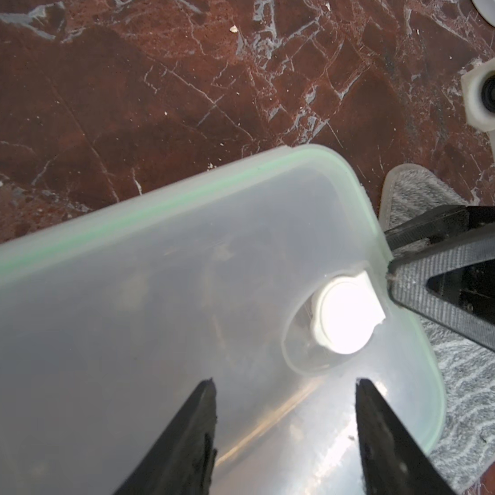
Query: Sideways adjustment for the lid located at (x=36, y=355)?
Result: 4.6 inches left
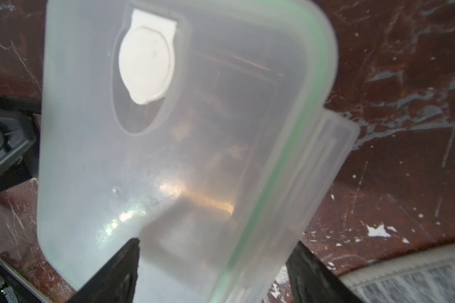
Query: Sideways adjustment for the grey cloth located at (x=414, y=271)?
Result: 4.9 inches right
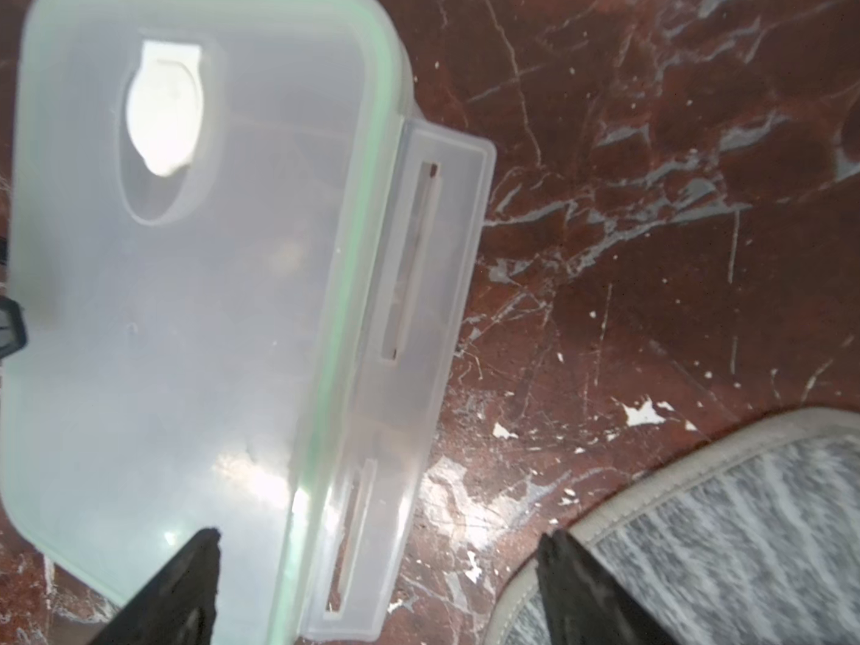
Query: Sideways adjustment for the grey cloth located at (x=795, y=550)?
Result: 5.1 inches right
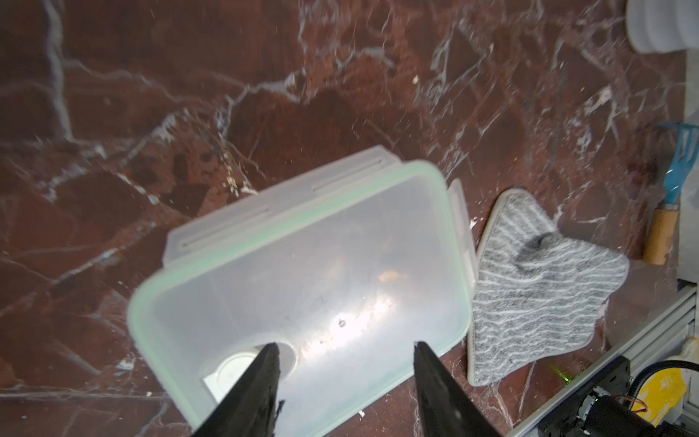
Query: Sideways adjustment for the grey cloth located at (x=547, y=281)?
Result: 9.5 inches right
